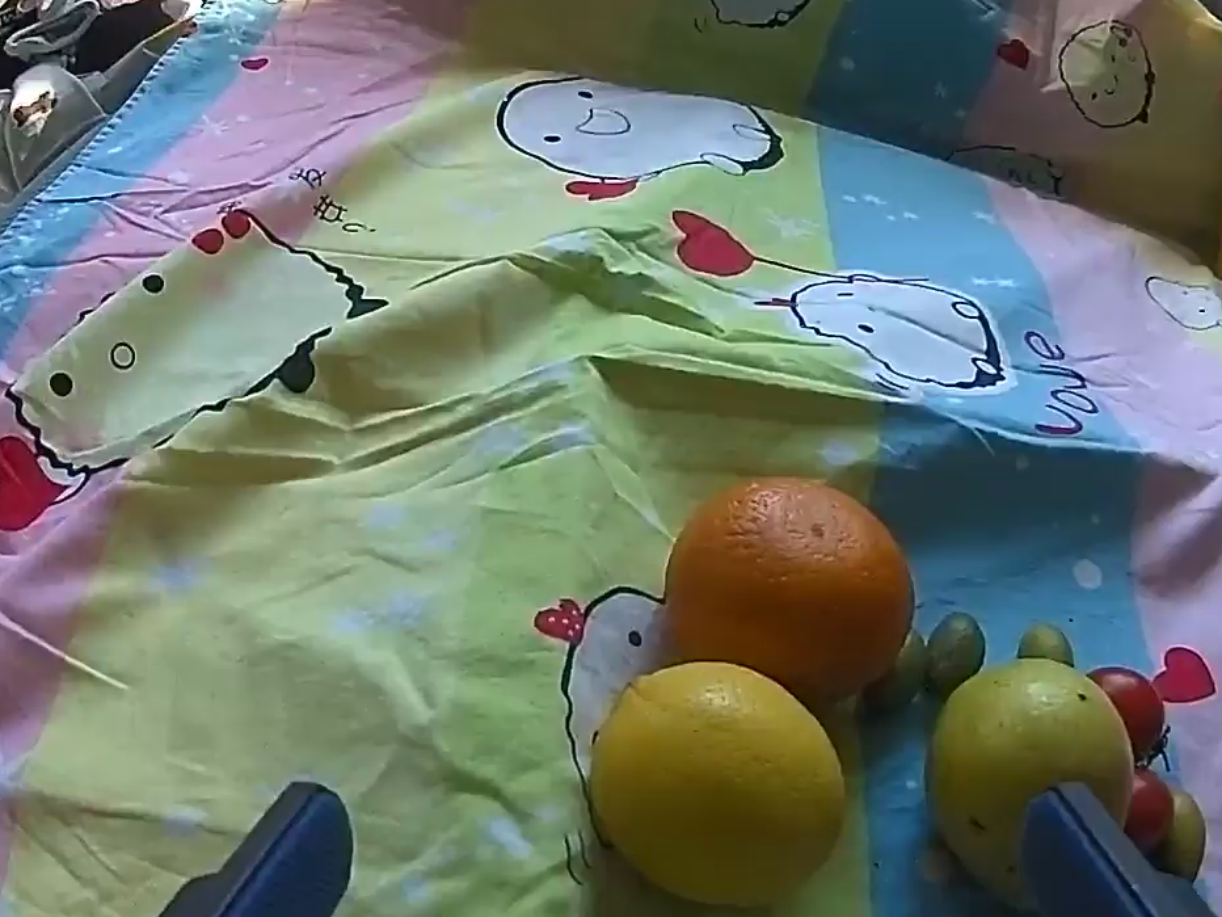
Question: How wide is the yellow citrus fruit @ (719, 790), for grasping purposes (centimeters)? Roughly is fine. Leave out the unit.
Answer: 6

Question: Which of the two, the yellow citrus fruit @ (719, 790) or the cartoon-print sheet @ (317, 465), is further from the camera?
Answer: cartoon-print sheet

